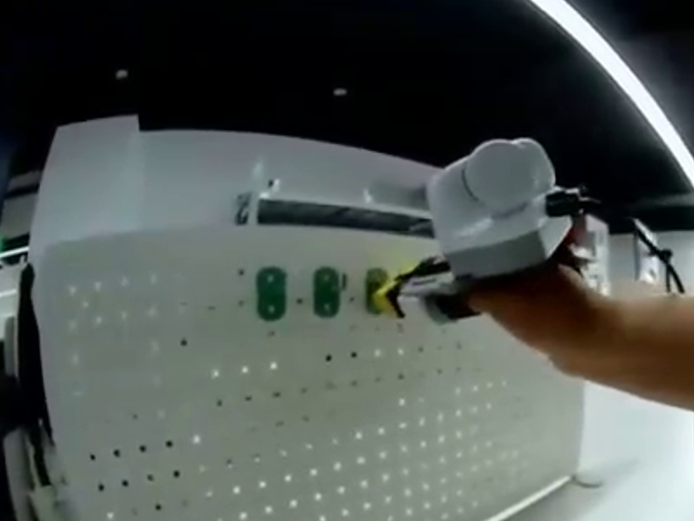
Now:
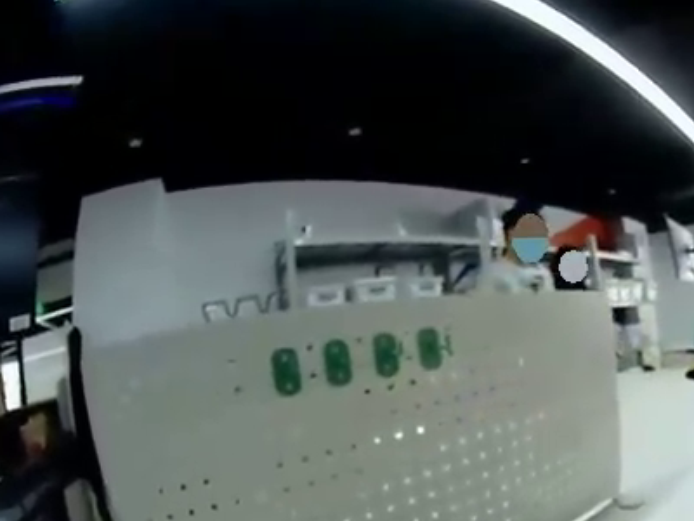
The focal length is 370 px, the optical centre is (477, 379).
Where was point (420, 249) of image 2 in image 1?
[384, 218]
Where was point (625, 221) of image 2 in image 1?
[588, 219]
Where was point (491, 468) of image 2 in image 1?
[464, 428]
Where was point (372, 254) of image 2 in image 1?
[333, 218]
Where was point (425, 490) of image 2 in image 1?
[398, 444]
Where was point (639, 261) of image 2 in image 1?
[596, 259]
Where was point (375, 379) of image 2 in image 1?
[361, 317]
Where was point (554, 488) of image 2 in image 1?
[519, 458]
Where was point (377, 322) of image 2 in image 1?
[371, 257]
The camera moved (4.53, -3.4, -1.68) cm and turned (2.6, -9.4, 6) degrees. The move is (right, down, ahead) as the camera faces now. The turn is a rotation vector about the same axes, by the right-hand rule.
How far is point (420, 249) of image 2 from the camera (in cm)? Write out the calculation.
Same point in image 1: (384, 218)
Lens distortion: too large to triangulate
Depth by eye ≈ 278.1 cm
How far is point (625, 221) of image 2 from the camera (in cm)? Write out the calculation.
Same point in image 1: (588, 219)
Lens distortion: too large to triangulate
Depth by eye ≈ 454.1 cm
